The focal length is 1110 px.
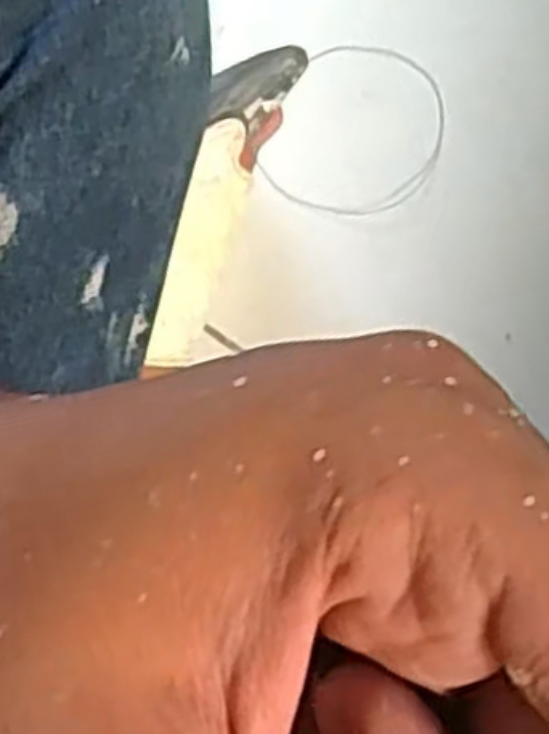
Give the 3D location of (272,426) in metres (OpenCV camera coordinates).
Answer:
(0.000, 0.006, 0.120)

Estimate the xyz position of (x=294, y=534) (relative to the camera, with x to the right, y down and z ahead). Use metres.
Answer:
(0.002, 0.017, 0.118)

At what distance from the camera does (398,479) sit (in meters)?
0.115

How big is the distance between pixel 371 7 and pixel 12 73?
1.002 ft

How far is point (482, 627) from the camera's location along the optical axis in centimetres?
11.7

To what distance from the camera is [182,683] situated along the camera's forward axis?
0.398ft

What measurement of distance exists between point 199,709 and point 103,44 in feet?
0.735

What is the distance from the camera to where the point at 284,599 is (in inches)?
4.68

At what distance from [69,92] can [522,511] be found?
220 millimetres

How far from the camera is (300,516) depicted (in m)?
0.117

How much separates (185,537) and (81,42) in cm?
21.4

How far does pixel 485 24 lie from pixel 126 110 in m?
0.304

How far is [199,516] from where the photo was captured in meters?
0.120

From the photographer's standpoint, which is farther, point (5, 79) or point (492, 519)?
point (5, 79)

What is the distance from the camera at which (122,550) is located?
4.77 inches

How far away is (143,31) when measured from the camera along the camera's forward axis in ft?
1.029

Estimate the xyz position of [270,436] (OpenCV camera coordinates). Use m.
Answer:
(0.000, 0.007, 0.120)

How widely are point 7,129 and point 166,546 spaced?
0.199 metres

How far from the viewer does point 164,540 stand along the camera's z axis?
120 millimetres
